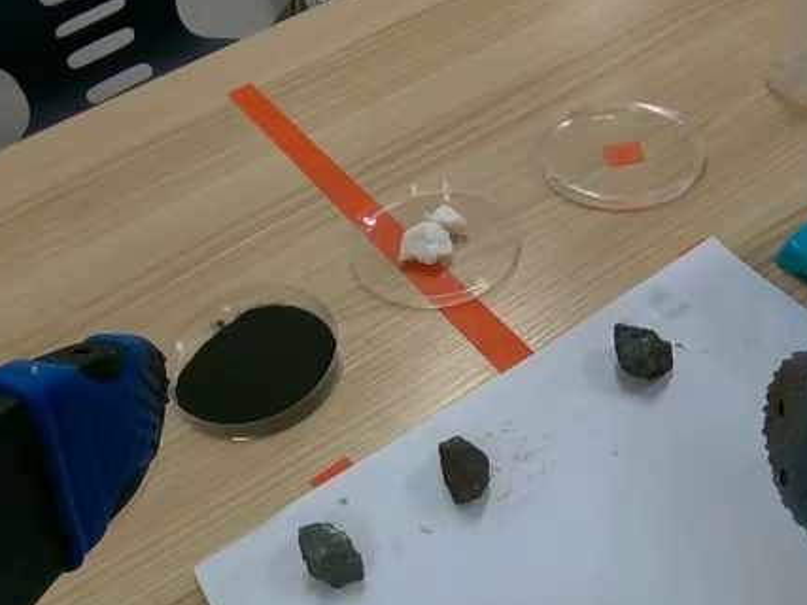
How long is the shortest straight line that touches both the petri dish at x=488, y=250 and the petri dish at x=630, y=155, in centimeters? 4
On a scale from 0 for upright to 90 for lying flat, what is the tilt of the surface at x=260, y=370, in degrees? 87
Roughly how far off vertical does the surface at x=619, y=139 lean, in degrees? 89
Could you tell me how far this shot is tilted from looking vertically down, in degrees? 43
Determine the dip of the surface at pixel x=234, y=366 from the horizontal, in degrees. 3
